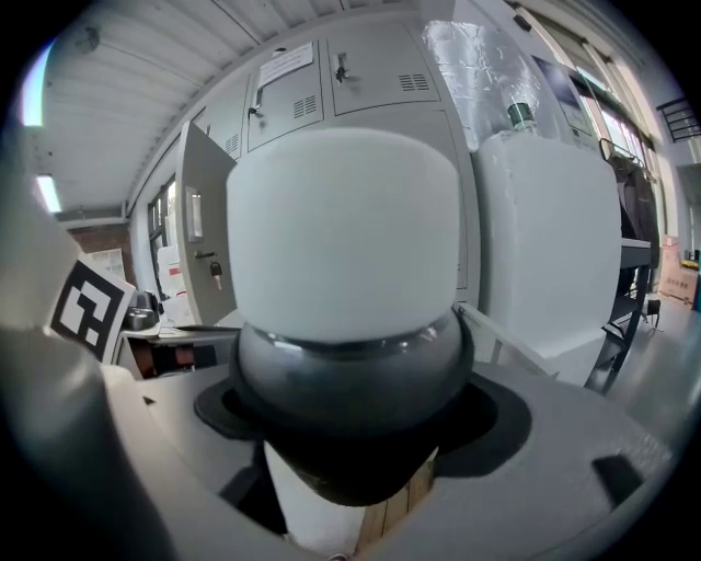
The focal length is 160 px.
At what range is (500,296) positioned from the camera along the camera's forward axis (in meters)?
0.30

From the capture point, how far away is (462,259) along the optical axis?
0.32 meters

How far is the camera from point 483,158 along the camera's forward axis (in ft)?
0.88

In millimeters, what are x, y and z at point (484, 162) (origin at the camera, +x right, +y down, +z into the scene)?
(298, -256, 269)

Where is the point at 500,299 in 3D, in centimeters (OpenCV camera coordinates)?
(33.2, 5.3, 29.8)

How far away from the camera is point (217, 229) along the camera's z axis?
0.30 m

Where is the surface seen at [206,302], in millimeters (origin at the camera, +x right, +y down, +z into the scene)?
(-279, 51, 254)

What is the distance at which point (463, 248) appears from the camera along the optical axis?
0.32 metres

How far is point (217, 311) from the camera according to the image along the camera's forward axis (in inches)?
11.10

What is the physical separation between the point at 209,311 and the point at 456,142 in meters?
0.62

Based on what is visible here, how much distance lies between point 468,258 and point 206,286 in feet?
1.77

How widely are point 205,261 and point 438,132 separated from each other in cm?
55.6

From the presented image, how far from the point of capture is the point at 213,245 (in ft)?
0.94

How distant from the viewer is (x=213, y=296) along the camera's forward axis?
0.901 ft

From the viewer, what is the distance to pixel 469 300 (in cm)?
33.3

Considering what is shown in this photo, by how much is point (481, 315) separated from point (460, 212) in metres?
0.21
